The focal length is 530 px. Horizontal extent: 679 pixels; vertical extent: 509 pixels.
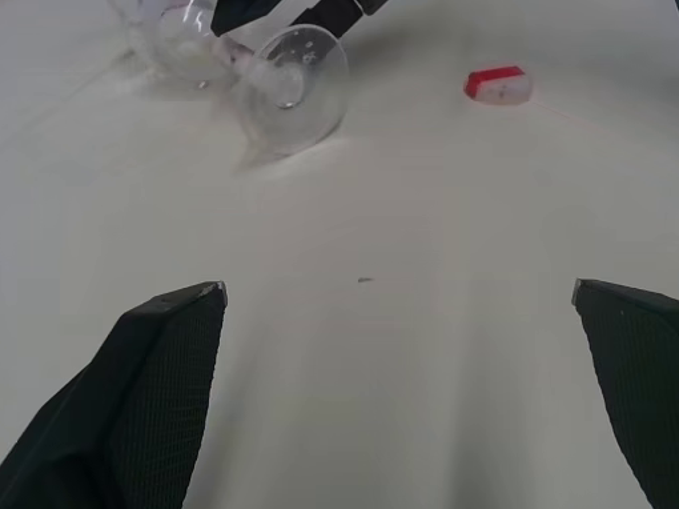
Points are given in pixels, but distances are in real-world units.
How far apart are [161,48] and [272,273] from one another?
0.648 ft

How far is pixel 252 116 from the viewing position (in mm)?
295

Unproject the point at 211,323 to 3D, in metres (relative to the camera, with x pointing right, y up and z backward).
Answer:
(-0.023, -0.012, -0.096)

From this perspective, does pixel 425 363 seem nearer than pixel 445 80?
Yes

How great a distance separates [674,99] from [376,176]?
0.203 metres

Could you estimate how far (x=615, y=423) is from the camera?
0.086m

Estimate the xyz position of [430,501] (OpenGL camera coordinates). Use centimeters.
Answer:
(2.7, -7.2, -15.3)

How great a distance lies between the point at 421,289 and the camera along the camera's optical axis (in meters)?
0.211

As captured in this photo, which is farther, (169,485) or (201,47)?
(201,47)

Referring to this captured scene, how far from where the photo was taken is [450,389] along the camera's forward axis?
7.02 inches

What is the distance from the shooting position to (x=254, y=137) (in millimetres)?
297

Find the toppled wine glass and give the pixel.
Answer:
[232,64]

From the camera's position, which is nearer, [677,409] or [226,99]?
[677,409]

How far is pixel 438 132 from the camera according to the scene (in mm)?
294

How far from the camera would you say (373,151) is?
283mm

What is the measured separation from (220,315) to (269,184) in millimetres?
170

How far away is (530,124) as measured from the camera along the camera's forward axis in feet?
0.972

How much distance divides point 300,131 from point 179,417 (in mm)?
237
